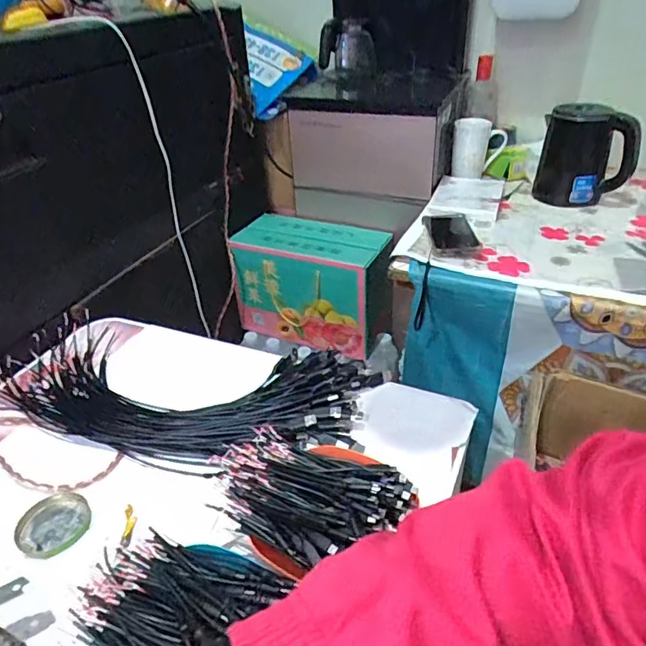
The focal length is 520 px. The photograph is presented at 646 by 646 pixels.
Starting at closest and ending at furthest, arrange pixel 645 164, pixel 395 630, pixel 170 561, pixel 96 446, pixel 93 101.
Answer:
1. pixel 395 630
2. pixel 170 561
3. pixel 96 446
4. pixel 93 101
5. pixel 645 164

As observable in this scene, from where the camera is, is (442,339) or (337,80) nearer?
(442,339)

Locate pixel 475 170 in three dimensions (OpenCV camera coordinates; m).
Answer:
(0.336, -0.334, 1.133)

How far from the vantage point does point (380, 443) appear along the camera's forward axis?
22.07 inches

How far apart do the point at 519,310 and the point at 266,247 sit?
510mm

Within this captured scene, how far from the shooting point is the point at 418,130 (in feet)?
3.10

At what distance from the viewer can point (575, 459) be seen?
0.32m

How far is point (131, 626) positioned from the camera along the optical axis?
37.2cm

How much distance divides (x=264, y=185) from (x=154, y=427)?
726mm

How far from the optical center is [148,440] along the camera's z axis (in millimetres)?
571

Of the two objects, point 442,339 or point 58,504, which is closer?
point 58,504

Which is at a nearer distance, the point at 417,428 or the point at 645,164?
the point at 417,428

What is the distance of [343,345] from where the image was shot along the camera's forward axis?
1.12 meters

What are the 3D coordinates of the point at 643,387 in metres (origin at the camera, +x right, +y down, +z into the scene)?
(0.475, 0.096, 0.766)

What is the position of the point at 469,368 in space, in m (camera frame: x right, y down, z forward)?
(0.248, 0.078, 0.875)

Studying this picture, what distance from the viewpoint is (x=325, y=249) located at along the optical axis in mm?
1047

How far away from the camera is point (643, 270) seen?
797 mm

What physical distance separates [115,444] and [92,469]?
0.111ft

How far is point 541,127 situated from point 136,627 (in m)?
1.23

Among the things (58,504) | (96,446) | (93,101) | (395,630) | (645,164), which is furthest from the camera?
(645,164)

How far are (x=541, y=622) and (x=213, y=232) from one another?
3.001 feet

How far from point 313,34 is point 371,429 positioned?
0.86 m

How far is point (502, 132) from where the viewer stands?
3.625 feet
